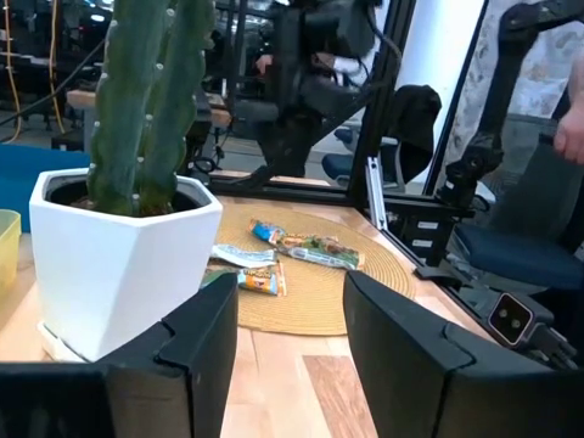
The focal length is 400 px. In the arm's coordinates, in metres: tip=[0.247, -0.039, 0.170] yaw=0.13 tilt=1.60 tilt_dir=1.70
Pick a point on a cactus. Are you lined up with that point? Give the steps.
Cactus: at (140, 122)
Going straight down, the gripper lands: below the picture
Error right in the picture ≈ -0.094 m
Error up in the picture ≈ 0.177 m
Picture right, in the arm's axes = (cos(yaw), sin(yaw)) = (cos(0.13), sin(0.13)) = (0.992, 0.130)
Picture up, in the arm's axes = (-sin(yaw), cos(yaw)) = (-0.130, 0.992)
Move = error right · picture right + error up · picture up = -0.094 · (0.992, 0.130) + 0.177 · (-0.130, 0.992) = (-0.116, 0.163) m
Target = tip + move = (0.247, -0.039) + (-0.116, 0.163) = (0.131, 0.124) m
Length of the move = √((-0.116)² + 0.163²) = 0.200 m
Lined up (within 0.02 m)? 0.200 ≥ 0.02, so no
